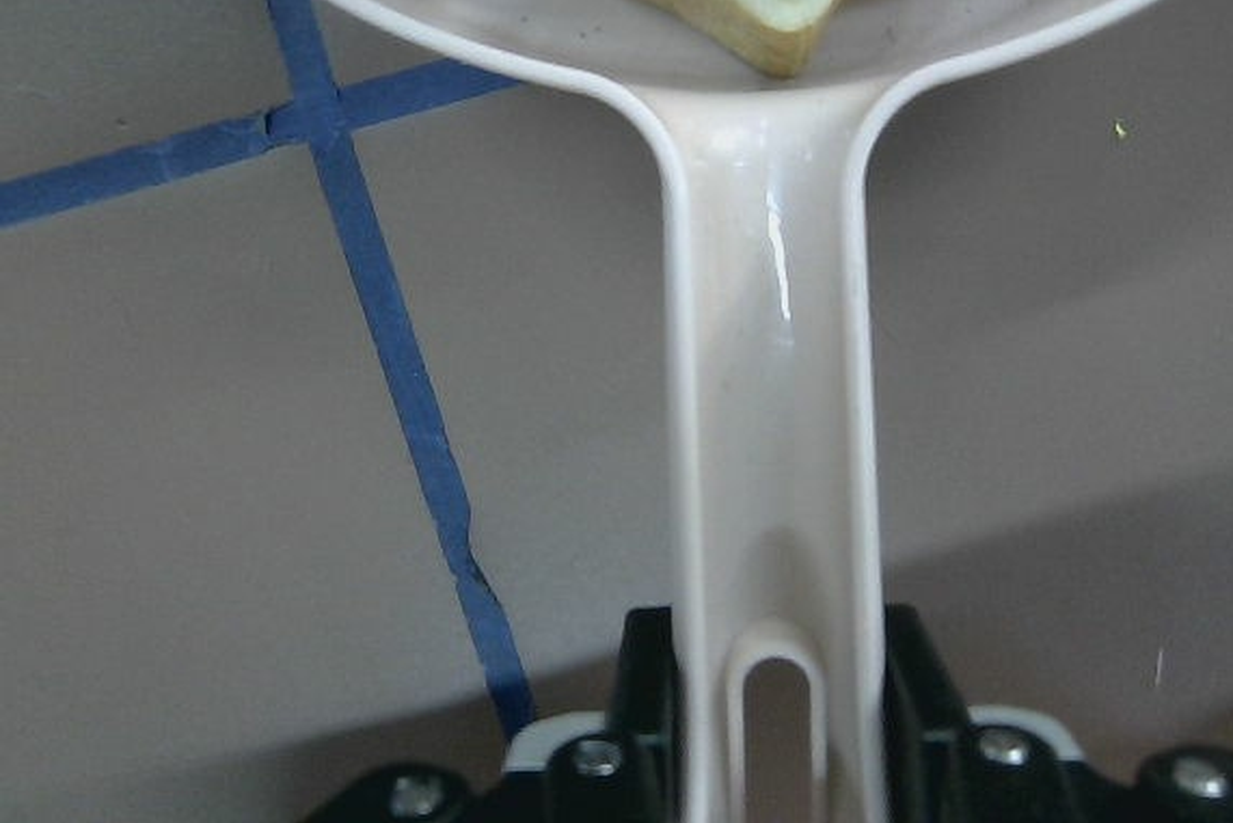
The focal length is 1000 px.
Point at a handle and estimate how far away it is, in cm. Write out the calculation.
Pixel: (774, 500)
Opposite edges: (673, 457), (872, 455)
Size in pixels = sqrt((872 - 673)^2 + (457 - 455)^2) = 199 px
True size ≈ 3.0 cm
Distance = focal length * true size / size in pixels = 1000 * 3.0 / 199 = 15.1 cm
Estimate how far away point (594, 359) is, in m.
0.239
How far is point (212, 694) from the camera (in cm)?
25.5
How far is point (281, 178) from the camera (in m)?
0.234
